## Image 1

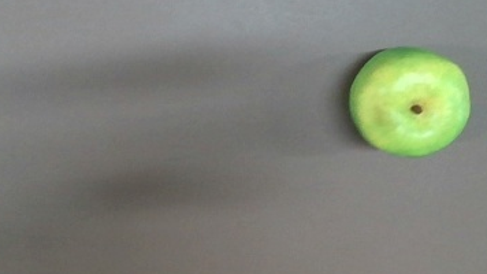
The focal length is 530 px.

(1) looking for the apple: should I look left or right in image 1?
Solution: Right
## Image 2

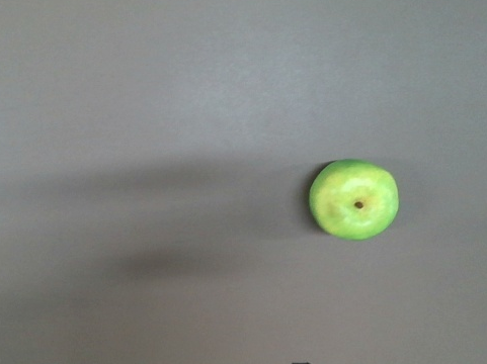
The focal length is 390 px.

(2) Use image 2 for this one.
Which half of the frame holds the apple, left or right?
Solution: Right
